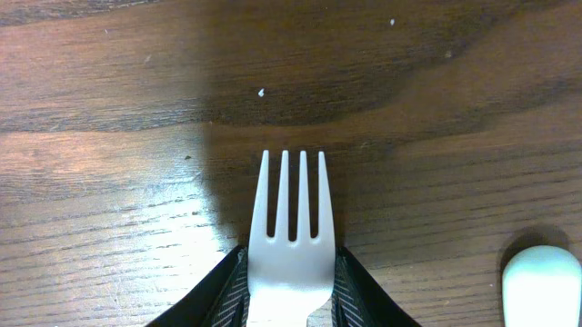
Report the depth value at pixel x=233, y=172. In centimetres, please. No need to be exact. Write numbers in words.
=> Nine centimetres
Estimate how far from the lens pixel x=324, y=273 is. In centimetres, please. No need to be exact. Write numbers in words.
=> Nine centimetres
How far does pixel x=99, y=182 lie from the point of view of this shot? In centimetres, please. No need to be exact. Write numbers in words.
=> Nine centimetres
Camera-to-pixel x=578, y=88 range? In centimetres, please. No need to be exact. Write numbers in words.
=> Eight centimetres
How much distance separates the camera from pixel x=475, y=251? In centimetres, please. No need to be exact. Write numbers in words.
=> Ten centimetres
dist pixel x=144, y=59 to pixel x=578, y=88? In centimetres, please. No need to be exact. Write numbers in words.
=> Eleven centimetres
